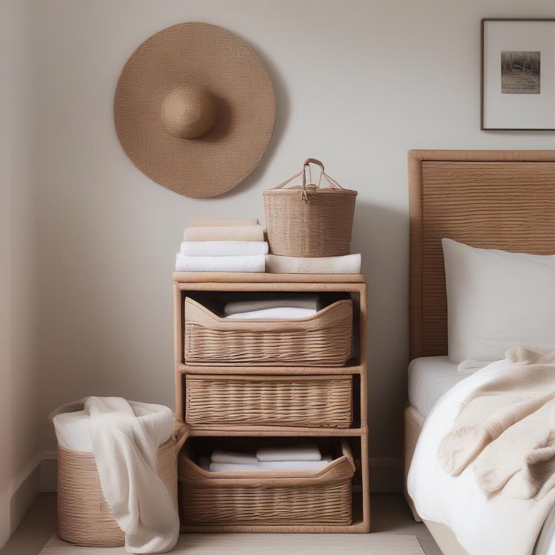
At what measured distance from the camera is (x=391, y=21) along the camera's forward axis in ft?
7.75

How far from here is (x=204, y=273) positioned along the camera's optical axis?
6.55ft

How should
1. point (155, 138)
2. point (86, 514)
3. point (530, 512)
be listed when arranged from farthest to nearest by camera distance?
point (155, 138)
point (86, 514)
point (530, 512)

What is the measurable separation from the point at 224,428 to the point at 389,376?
74cm

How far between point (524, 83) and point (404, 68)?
1.51 ft

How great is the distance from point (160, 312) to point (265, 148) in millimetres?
742

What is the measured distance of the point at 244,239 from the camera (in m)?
2.03

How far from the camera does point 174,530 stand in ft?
6.14

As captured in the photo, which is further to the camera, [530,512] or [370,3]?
[370,3]

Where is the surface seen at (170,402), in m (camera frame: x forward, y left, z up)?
(2.41, 0.41, -0.49)

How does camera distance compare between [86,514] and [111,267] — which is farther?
[111,267]

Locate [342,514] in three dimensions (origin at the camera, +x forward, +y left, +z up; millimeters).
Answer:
(2035, -213, -773)

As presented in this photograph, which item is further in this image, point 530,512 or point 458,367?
point 458,367

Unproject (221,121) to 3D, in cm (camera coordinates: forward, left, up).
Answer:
(235, 21, 59)

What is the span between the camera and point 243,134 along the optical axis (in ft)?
7.68

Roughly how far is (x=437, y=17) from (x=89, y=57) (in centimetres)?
132

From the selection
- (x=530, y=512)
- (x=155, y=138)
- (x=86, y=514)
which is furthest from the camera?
(x=155, y=138)

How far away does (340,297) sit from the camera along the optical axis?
91.0 inches

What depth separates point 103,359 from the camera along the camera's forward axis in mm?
2404

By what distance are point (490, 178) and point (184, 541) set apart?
66.3 inches

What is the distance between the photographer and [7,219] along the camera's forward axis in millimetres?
2064

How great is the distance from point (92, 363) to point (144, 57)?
1.18 metres

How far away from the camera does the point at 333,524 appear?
2.04m
